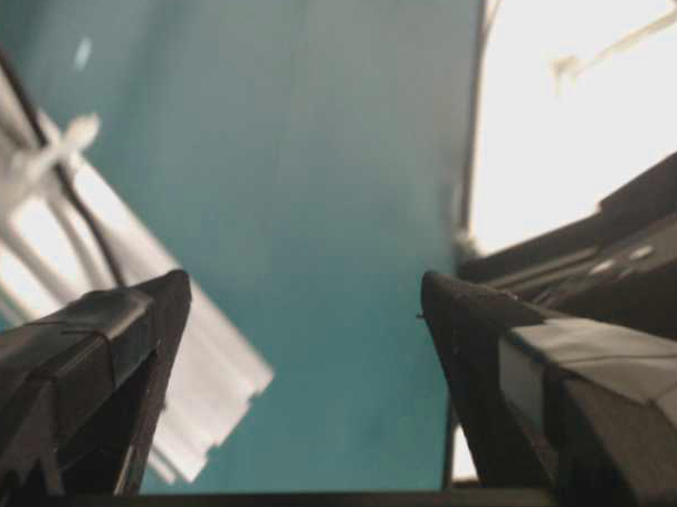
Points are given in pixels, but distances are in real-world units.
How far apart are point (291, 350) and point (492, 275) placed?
13.7 centimetres

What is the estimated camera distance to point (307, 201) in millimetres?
394

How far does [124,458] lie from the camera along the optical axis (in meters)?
0.122

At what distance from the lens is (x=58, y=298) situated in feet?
0.899

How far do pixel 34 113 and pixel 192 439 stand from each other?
147 millimetres

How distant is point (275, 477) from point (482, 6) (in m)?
0.382

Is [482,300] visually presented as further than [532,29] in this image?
No

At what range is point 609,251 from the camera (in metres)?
0.355

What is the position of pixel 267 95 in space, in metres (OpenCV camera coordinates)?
(-0.039, -0.088, 0.395)

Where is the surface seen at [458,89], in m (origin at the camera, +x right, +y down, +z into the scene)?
(0.084, -0.114, 0.497)

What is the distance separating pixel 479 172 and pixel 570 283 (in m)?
0.127

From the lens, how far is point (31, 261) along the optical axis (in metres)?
0.271

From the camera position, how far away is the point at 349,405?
14.87 inches

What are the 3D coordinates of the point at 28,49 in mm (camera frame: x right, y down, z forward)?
(-141, -92, 320)

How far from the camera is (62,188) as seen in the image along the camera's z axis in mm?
284

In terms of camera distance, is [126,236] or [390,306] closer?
[126,236]

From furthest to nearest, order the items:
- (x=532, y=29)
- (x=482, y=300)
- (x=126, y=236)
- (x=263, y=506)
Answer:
(x=532, y=29) > (x=126, y=236) > (x=482, y=300) > (x=263, y=506)

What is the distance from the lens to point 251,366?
1.039 feet

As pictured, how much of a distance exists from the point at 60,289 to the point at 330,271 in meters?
0.156

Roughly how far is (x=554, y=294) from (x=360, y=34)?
7.89 inches

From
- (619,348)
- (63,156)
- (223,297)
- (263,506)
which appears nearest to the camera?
(263,506)

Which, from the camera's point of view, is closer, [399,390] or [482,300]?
[482,300]

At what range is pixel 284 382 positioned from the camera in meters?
0.358
